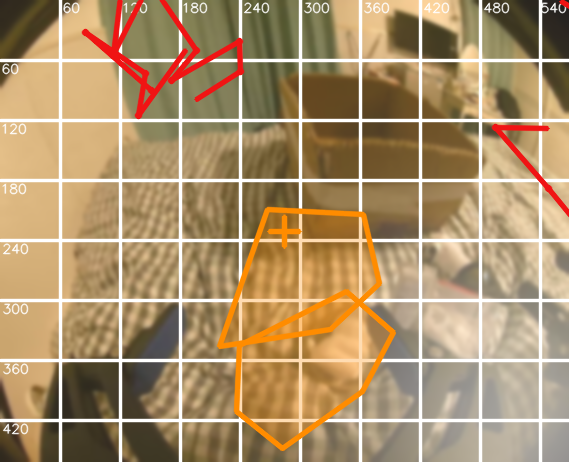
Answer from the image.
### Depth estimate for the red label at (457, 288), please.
approximately 14.8 centimeters

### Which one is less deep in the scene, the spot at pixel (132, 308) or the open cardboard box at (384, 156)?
the open cardboard box at (384, 156)

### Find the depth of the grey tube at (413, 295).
approximately 13.4 centimeters

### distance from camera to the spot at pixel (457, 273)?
approximately 20.7 centimeters

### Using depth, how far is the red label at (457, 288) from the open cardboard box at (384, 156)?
approximately 13.9 centimeters

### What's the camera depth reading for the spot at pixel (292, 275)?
approximately 23.7 centimeters

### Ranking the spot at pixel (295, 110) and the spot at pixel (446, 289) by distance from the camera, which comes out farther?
the spot at pixel (295, 110)

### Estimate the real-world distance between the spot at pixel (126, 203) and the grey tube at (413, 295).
approximately 40.0 centimeters

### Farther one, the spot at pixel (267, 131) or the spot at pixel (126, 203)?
the spot at pixel (267, 131)

